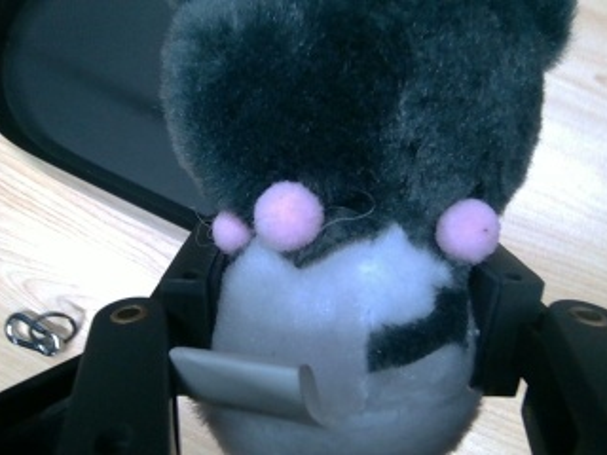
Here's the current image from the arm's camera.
Please report the distance between the lens and the surface at 458,372.
Answer:
7.3 cm
What's the depth to the surface at 116,279?
Answer:
29.5 cm
What is the depth value of the surface at 547,103?
Answer:
27.0 cm
At what distance from the camera does the surface at 448,71 appear?
Answer:
6.1 cm
I need to know which is nearer the camera, the surface at 554,127 or the surface at 537,368.
Answer:
the surface at 537,368
At what distance from the camera does the surface at 59,275 appear?
Answer:
29.9 cm
Give the 3D distance separating the surface at 537,368 and the surface at 448,71.
Answer:
5.1 cm
